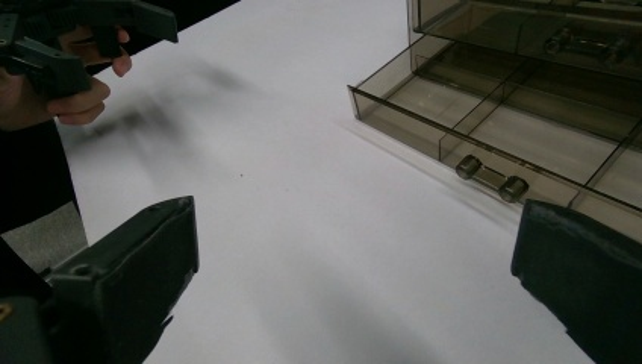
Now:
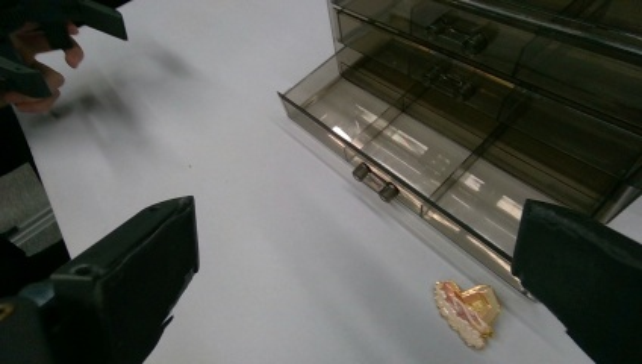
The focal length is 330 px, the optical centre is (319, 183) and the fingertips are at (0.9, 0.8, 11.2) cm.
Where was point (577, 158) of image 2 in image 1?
out of view
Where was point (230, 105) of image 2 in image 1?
[287, 111]
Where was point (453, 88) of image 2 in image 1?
[597, 49]
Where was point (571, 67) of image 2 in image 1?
out of view
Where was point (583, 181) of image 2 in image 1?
out of view
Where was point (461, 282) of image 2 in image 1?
out of view
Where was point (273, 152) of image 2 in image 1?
[342, 155]
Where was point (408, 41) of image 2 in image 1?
[522, 9]
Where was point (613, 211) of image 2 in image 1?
out of view
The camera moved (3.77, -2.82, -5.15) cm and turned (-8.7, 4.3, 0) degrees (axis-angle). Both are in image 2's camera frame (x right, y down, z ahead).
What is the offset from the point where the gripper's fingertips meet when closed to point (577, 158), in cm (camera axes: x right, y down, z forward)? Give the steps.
In image 1: out of view, so can't triangulate
Estimated depth ≈ 18.2 cm
Right of the camera ≈ 14.4 cm
Down from the camera ≈ -1.4 cm
Offset = (right, down, depth) - fingertips = (14.4, -1.4, 18.2) - (0.9, 0.8, 11.2) = (13.5, -2.2, 7.0) cm
Between the fingers? no
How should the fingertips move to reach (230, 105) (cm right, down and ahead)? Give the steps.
In image 1: (287, 111)
Lens distortion: small
With the camera's turn undone = (287, 111) rotated by (8.7, -4.3, 0) degrees = (260, 55)
Parallax in y = 55 - 105 = -50 px
Pixels from centre = 55 - 183 = -128 px
Depth = (focal length × move down - pixels from centre × move ahead) / parallax = (330 × (-2.82) - (-128) × (-5.15)) / (-50) = (-930.6 - 659.2) / (-50) = -1589.8 / (-50) = 31.8 cm
Right of the camera = (x - centre x) × depth / focal length = (230 - 319) × 31.8 / 330 = -8.6 cm
Down from the camera = (y - centre y) × depth / focal length = (105 - 183) × 31.8 / 330 = -7.5 cm
Offset = (right, down, depth) - fingertips = (-8.6, -7.5, 31.8) - (0.9, 0.8, 11.2) = (-9.5, -8.3, 20.6) cm
Between the fingers? no
